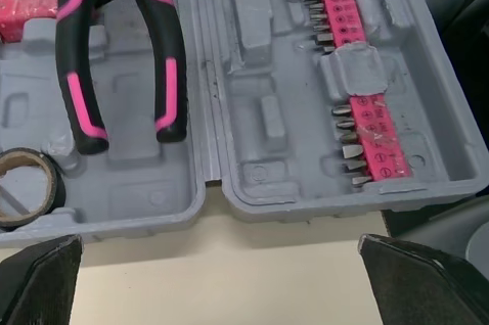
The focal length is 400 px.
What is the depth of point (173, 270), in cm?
18.6
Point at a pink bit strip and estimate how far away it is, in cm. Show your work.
Location: (94, 131)
Edge pixels: (66, 77), (97, 137)
Span in the image = √((97 − 66)² + (137 − 77)²) = 68 px
Physical span ≈ 2.6 cm
Distance = focal length × physical span ÷ span in the image = 400 × 2.6 ÷ 68 = 15.3 cm
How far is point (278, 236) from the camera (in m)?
0.190
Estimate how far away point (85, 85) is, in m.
0.156
